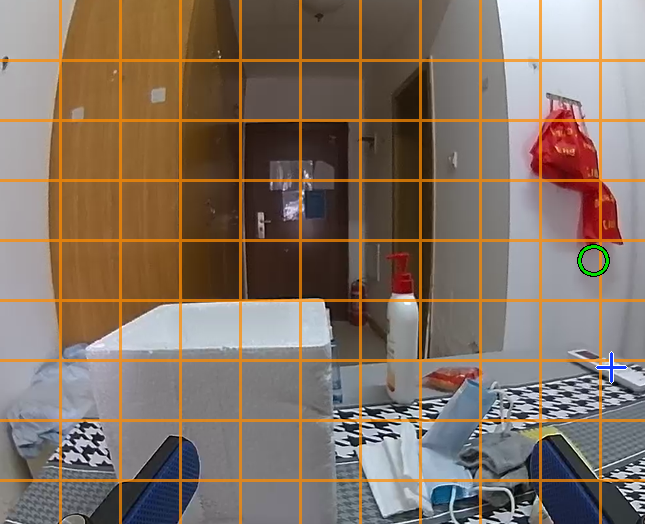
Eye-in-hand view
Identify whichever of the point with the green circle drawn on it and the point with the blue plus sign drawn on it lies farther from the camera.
the point with the green circle drawn on it

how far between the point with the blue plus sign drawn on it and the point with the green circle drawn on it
125.2 centimeters

